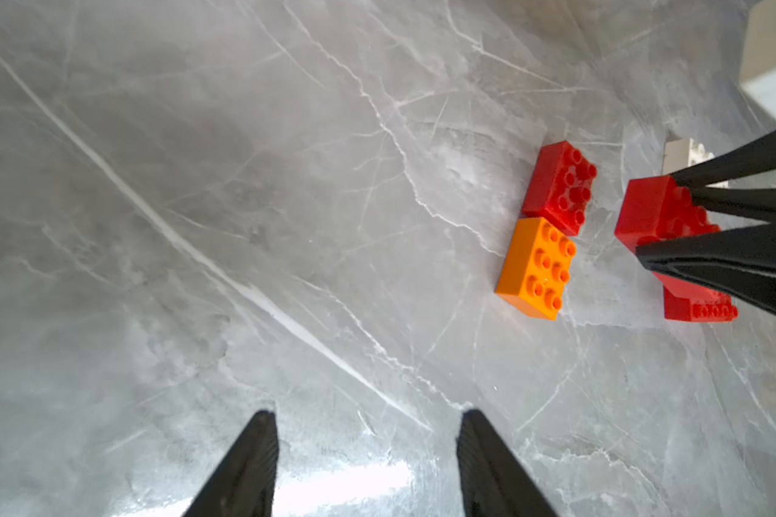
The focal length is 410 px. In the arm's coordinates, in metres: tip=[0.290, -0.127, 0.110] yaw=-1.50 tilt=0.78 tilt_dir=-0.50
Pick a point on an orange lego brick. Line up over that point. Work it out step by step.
Orange lego brick: pixel (536, 269)
Where the gripper would land: (261, 364)
Gap right in the image ~ 0.151 m
Gap up in the image ~ 0.039 m
Image right, in the arm's axes = (cos(yaw), sin(yaw)) = (cos(-1.50), sin(-1.50)) = (0.071, -0.997)
Image up, in the arm's axes = (-sin(yaw), cos(yaw)) = (0.997, 0.071)
Move = gap right * image right + gap up * image up = 0.151 * (0.071, -0.997) + 0.039 * (0.997, 0.071) = (0.050, -0.148) m
New position = tip + move = (0.290, -0.127) + (0.050, -0.148) = (0.340, -0.275) m
Length of the move = sqrt(0.050**2 + (-0.148)**2) = 0.156 m
Lined up to begin with (within 0.02 m)? 0.156 >= 0.02, so no
